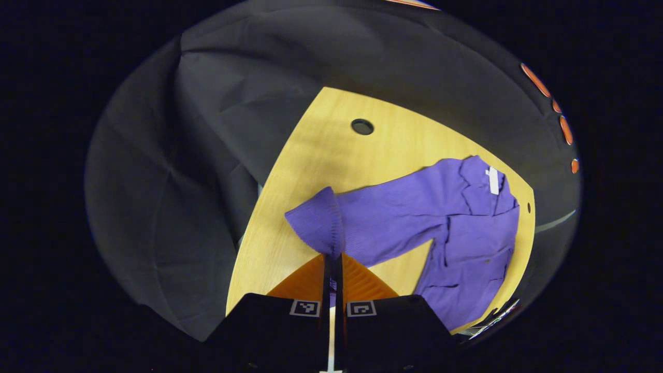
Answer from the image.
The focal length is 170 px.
(1) how about the light wooden table at 321,155, is it farther than 0.2 meters from the camera
Solution: Yep
(2) how about the purple garment at 466,243, is it farther than 0.14 meters from the camera
Solution: Yep
(3) how about the spot at 456,227, is it farther than 0.55 meters from the camera
Solution: Nope
(4) how about the spot at 288,231, is it farther than 0.65 meters from the camera
Solution: Nope
(5) how about the spot at 276,198, is it farther than 0.7 meters from the camera
Solution: Nope
(6) how about the spot at 245,191, is it farther than 0.6 meters from the camera
Solution: Yep
(7) I'd like the distance from the camera to the spot at 383,232. Give it in meters.
Solution: 0.280
